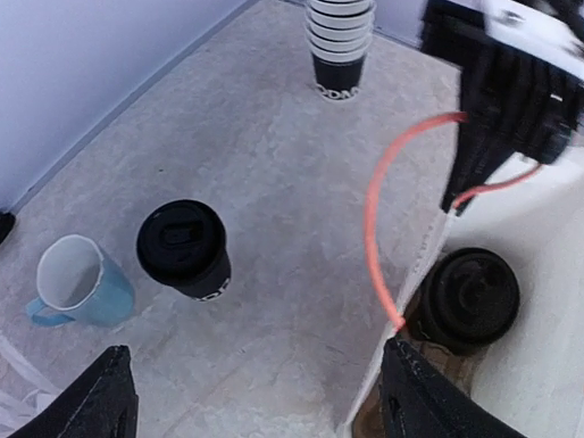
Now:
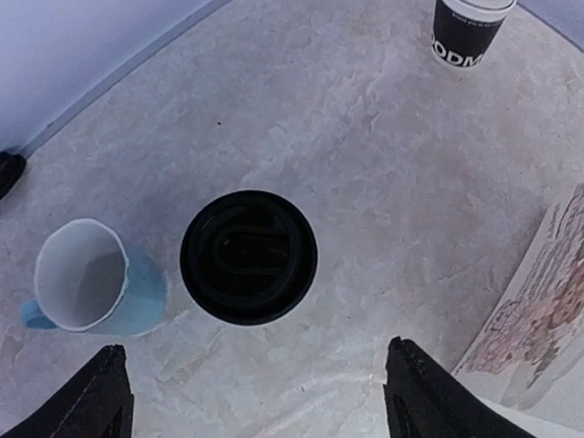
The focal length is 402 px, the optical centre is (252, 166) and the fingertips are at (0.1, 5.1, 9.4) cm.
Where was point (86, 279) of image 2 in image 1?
[76, 286]
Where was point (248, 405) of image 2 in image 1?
[204, 370]
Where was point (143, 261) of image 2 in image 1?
[114, 273]
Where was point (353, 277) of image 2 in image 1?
[269, 263]
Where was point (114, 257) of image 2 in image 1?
[94, 269]
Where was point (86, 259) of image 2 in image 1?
[75, 271]
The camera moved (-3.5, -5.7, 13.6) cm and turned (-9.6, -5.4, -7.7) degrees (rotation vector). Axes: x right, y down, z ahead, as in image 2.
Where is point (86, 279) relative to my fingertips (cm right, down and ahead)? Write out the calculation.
In image 1: (76, 286)
Lens distortion: large, but it has little effect on this depth
With the camera's turn undone = (76, 286) rotated by (9.6, 5.4, 7.7) degrees = (115, 192)
Shift in y = 192 − 279 = -87 px
Pixels from centre = 192 − 166 = 26 px
Depth = (focal length × move down − pixels from centre × move ahead) ÷ shift = (402 × (-5.7) − 26 × 13.6) ÷ (-87) = (-2291.4 − 353.6) ÷ (-87) = -2645 ÷ (-87) = 30.4 cm
Right of the camera ≈ -13.6 cm
Down from the camera ≈ 9.2 cm
From the fingertips = (right, down, depth) − fingertips = (-13.6, 9.2, 30.4) − (0.1, 5.1, 9.4) = (-13.7, 4.1, 21.0) cm
Would closing now pinch that exact spot? no
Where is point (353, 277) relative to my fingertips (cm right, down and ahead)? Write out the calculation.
In image 1: (269, 263)
Lens distortion: small
With the camera's turn undone = (269, 263) rotated by (9.6, 5.4, 7.7) degrees = (298, 198)
Shift in y = 198 − 277 = -79 px
Pixels from centre = 198 − 166 = 32 px
Depth = (focal length × move down − pixels from centre × move ahead) ÷ shift = (402 × (-5.7) − 32 × 13.6) ÷ (-79) = (-2291.4 − 435.2) ÷ (-79) = -2726.6 ÷ (-79) = 34.5 cm
Right of the camera ≈ 9.1 cm
Down from the camera ≈ 9.9 cm
From the fingertips = (right, down, depth) − fingertips = (9.1, 9.9, 34.5) − (0.1, 5.1, 9.4) = (9.0, 4.8, 25.1) cm
Would closing now pinch that exact spot? no
